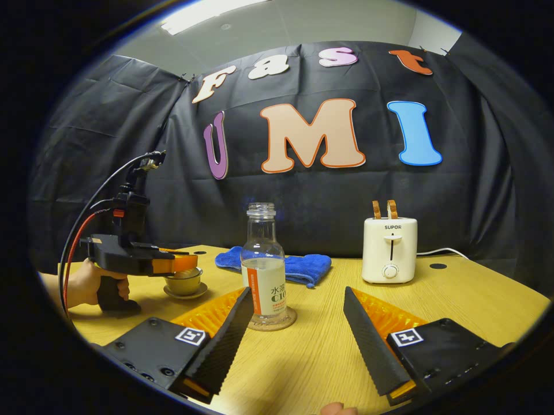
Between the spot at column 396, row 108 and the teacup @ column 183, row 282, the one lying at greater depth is the spot at column 396, row 108.
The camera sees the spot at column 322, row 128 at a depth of 62.3cm.
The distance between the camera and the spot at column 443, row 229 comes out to 45.4cm.
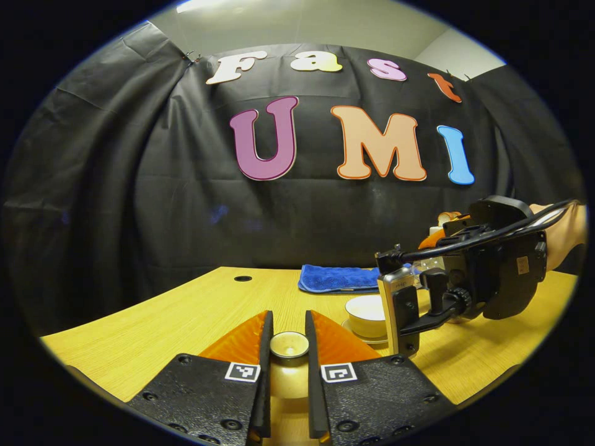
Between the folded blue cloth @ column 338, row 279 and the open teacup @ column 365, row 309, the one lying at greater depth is the folded blue cloth.
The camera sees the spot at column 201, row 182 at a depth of 65.8cm.
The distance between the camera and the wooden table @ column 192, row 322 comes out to 25.8cm.
